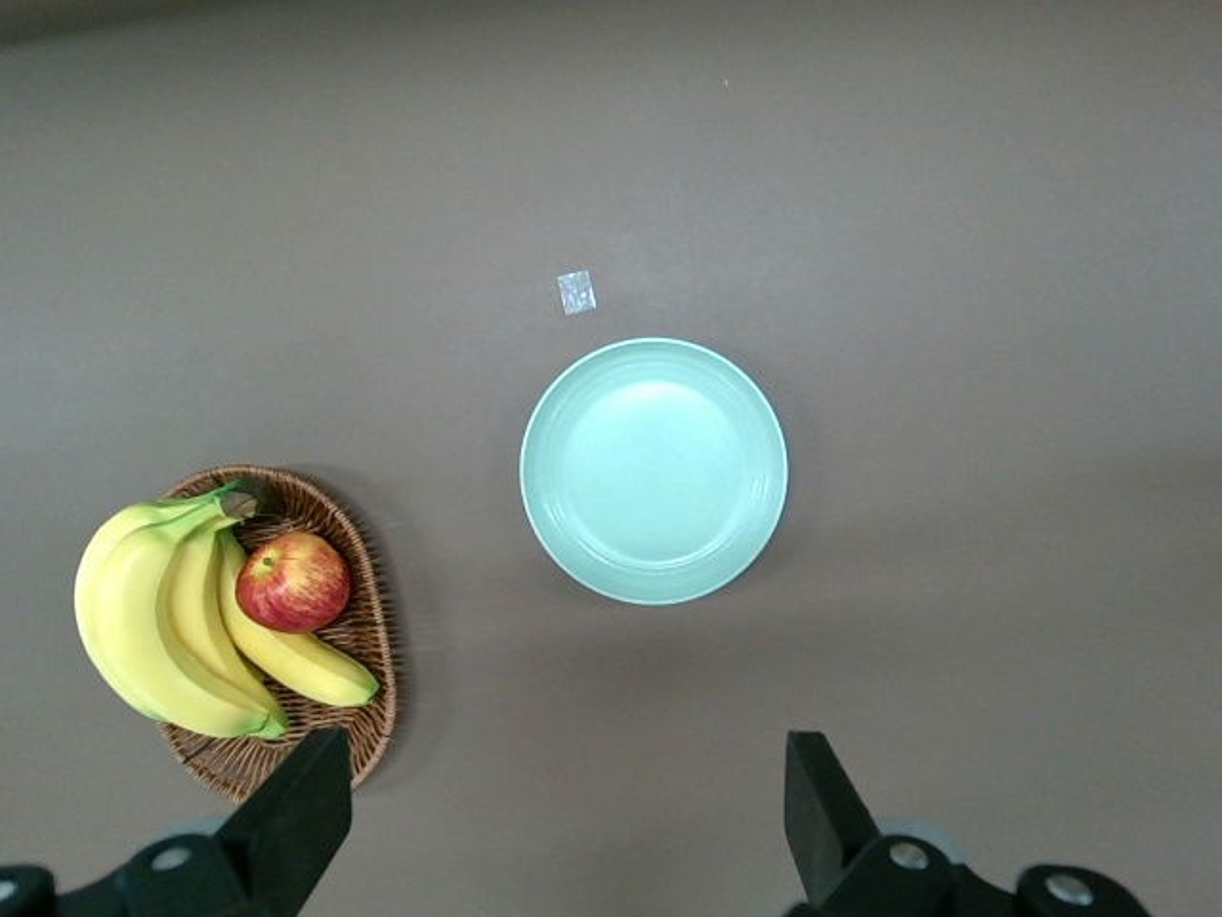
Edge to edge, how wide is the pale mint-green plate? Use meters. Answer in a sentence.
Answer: The estimated width of the pale mint-green plate is 0.197 m.
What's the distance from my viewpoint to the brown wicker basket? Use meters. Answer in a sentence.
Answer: Seen from the camera, the brown wicker basket lies at a depth of 0.603 m.
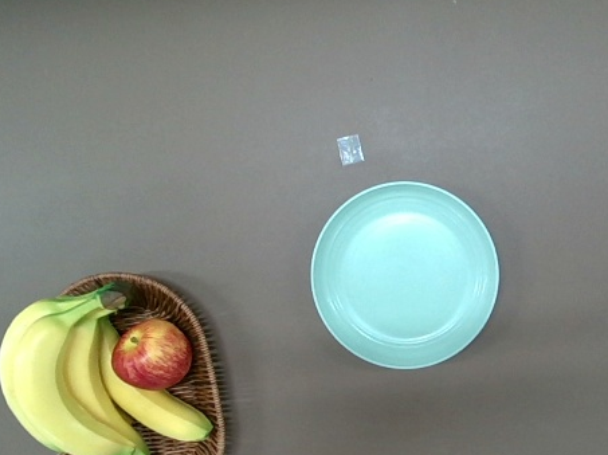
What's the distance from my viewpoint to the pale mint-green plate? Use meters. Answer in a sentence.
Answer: Seen from the camera, the pale mint-green plate lies at a depth of 0.565 m.
